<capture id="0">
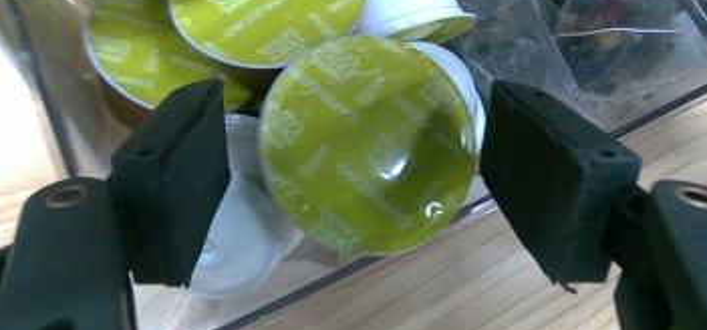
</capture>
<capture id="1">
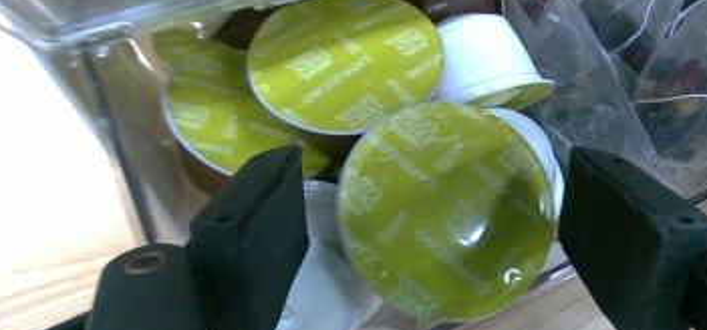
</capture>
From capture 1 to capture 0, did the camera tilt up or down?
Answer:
down
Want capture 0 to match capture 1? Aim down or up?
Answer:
up
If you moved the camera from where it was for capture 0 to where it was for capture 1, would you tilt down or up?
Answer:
up
